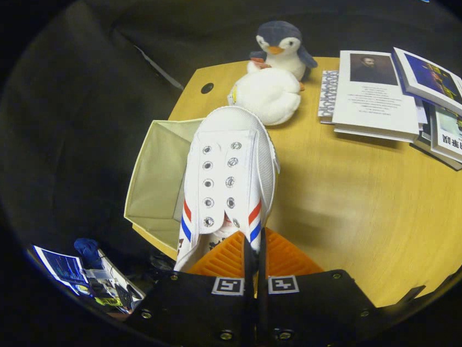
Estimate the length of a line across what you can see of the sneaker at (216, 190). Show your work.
Real size ≈ 7.5 cm
Edges: (181, 184), (272, 201)
Size in pixels = √((272 - 181)² + (201 - 184)²) = 93 px
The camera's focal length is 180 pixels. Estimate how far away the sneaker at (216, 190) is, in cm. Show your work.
Distance = focal length · real size / size in pixels = 180 · 7.5 / 93 = 14.5 cm
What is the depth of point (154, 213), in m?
0.391
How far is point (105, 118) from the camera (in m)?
0.681
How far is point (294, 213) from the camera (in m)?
0.360
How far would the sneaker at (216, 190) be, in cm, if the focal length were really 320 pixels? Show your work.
Distance = focal length · real size / size in pixels = 320 · 7.5 / 93 = 25.8 cm
